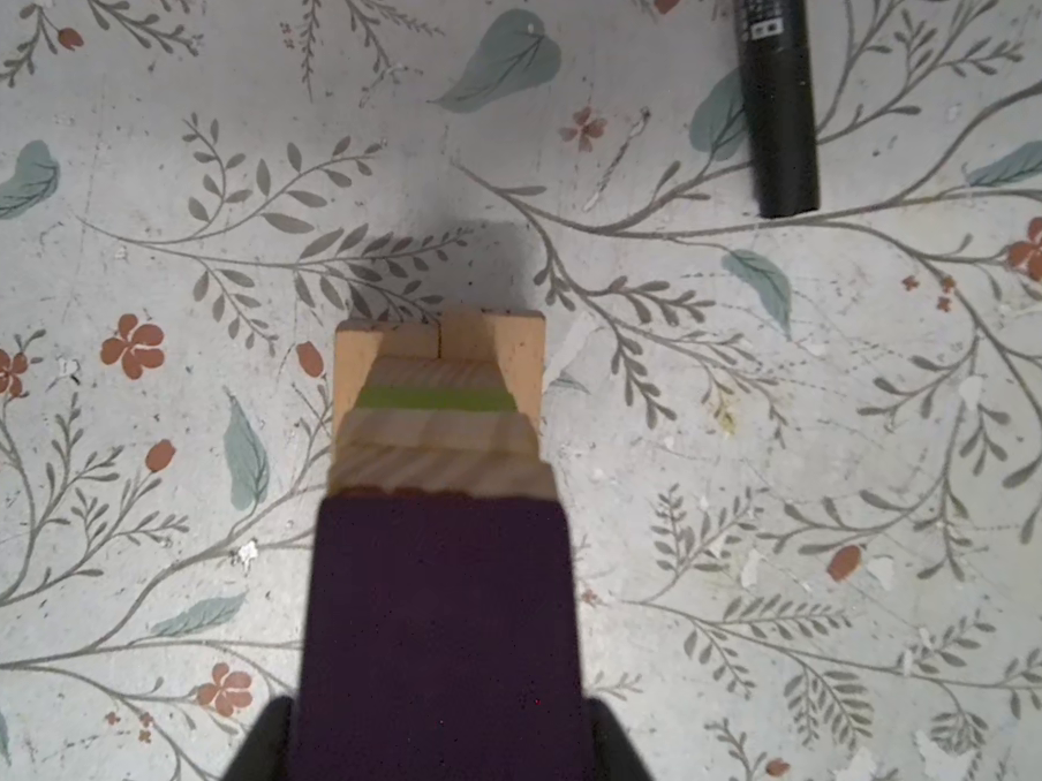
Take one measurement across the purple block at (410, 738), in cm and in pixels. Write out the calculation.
True span ≈ 3.0 cm
Edge pixels: (290, 737), (590, 740)
Span in pixels = √((590 - 290)² + (740 - 737)²) = 300 px
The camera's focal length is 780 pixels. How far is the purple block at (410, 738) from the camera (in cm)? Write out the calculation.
Depth = focal length · true span / span in pixels = 780 · 3.0 / 300 = 7.8 cm
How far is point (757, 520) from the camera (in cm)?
21.5
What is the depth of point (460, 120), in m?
0.203
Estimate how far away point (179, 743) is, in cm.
22.4
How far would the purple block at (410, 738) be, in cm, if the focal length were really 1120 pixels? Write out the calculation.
Depth = focal length · true span / span in pixels = 1120 · 3.0 / 300 = 11.2 cm
